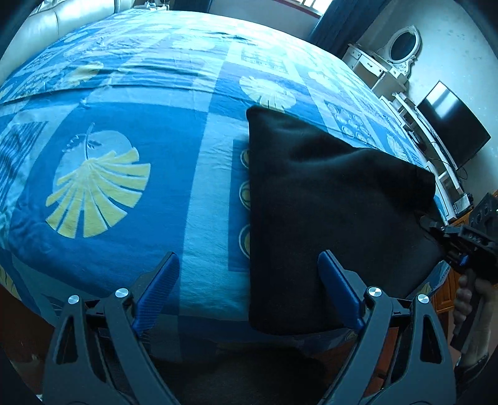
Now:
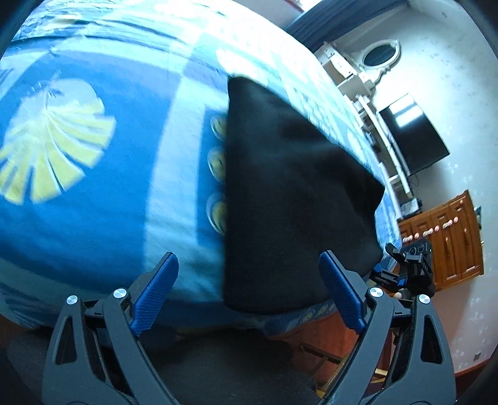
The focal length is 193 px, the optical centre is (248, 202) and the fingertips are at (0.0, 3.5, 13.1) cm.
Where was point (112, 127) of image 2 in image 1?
[148, 172]
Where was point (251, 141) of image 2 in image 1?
[270, 167]
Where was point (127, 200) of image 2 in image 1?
[165, 235]
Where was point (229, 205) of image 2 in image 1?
[251, 230]
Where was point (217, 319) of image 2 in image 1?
[249, 338]
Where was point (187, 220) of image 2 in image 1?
[220, 250]
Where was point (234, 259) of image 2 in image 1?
[256, 279]
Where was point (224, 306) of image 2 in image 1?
[249, 324]
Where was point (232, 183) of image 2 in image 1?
[253, 209]
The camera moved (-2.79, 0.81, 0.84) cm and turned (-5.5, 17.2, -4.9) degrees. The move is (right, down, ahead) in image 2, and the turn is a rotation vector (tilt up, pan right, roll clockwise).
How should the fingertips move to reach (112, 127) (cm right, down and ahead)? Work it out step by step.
In image 1: (148, 172)
Lens distortion: too large to triangulate
Depth by eye ~ 12.4 cm
Right of the camera ~ -11.5 cm
Down from the camera ~ -6.3 cm
From the fingertips = (right, down, depth) - fingertips = (-11.5, -6.3, 12.4) - (0.0, 3.5, 13.1) = (-11.5, -9.8, -0.7) cm
Would the fingertips close on that exact spot? no
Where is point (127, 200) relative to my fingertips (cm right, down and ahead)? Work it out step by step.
In image 1: (165, 235)
Lens distortion: too large to triangulate
Depth by eye ~ 11.7 cm
Right of the camera ~ -8.6 cm
Down from the camera ~ -0.1 cm
From the fingertips = (right, down, depth) - fingertips = (-8.6, -0.1, 11.7) - (0.0, 3.5, 13.1) = (-8.6, -3.6, -1.4) cm
Would the fingertips close on that exact spot? no
